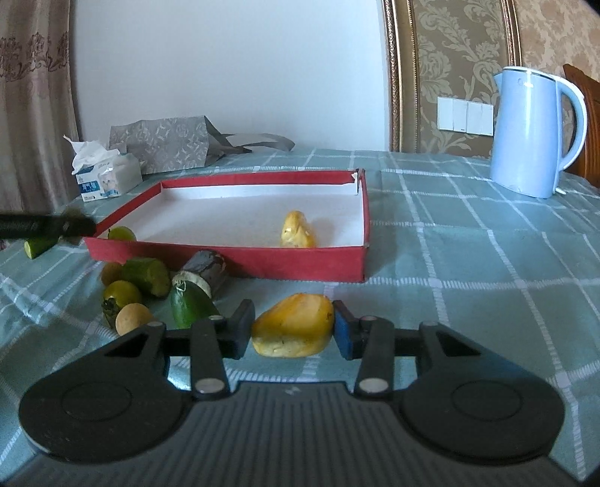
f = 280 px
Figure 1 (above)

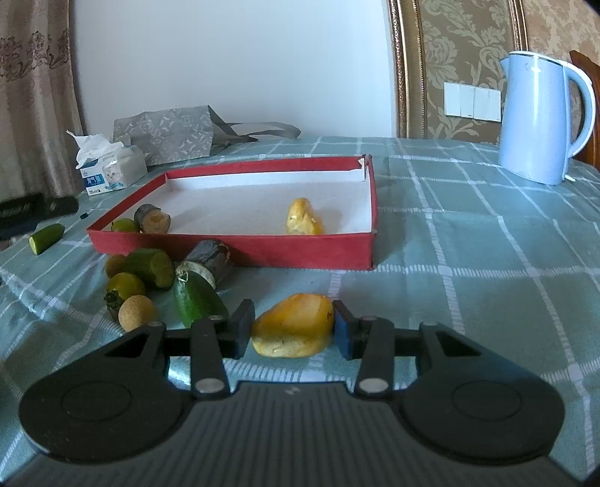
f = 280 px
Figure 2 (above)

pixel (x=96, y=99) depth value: 889 mm
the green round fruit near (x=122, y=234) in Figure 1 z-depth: 273 mm
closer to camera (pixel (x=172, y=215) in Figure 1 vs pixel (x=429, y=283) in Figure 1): pixel (x=429, y=283) in Figure 1
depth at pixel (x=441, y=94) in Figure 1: 592 mm
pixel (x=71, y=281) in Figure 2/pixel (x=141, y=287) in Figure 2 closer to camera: pixel (x=141, y=287) in Figure 2
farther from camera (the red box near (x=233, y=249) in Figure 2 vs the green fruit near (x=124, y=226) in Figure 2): the green fruit
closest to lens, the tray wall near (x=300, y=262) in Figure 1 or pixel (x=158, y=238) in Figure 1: the tray wall near (x=300, y=262) in Figure 1
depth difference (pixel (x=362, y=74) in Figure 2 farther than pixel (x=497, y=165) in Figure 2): 279 mm
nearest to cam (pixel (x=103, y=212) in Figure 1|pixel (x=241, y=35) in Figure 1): pixel (x=103, y=212) in Figure 1
